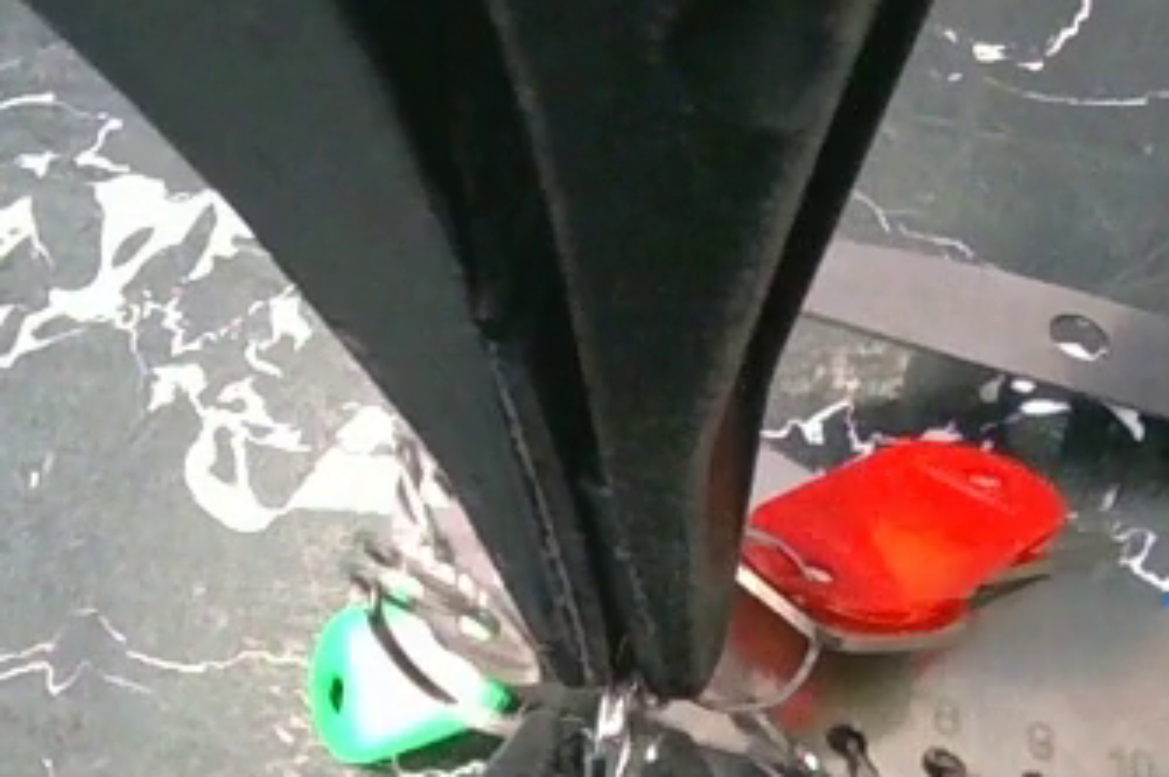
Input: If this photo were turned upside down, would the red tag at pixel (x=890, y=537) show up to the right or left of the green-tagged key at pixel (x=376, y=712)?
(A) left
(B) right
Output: A
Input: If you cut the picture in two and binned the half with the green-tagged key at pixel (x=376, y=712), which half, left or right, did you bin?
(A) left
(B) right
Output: A
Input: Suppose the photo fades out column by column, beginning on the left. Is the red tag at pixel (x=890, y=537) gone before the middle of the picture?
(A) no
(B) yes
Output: A
